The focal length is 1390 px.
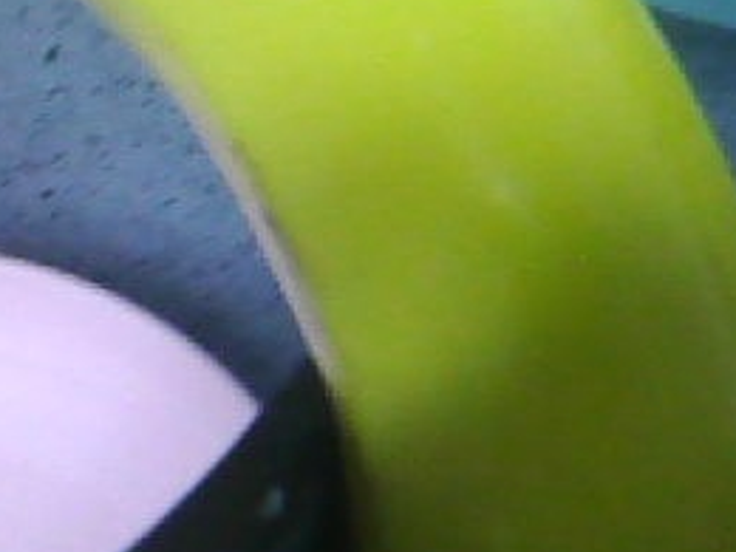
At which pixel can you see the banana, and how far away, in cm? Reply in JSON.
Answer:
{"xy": [428, 188], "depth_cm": 8.4}

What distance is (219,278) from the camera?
0.878 feet

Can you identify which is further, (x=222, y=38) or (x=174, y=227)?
(x=174, y=227)

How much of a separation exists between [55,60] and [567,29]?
0.22m

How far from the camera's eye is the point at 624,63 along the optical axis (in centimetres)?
8.3

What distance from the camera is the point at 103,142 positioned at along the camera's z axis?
0.28 meters

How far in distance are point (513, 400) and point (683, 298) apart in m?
0.01

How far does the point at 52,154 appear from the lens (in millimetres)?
280

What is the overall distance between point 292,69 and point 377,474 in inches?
1.04

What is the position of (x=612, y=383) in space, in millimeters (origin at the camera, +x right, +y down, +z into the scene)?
(15, 7, 85)

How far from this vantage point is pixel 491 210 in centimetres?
8.3

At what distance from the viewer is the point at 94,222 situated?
275 millimetres

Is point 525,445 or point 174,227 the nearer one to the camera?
point 525,445

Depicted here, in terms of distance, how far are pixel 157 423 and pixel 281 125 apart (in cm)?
17.4

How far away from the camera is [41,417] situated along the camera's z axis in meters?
0.26

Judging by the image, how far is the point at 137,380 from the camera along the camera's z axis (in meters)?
0.26

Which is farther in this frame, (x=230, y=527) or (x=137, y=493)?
(x=137, y=493)

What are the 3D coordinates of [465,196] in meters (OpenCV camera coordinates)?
(0.006, -0.005, 0.083)
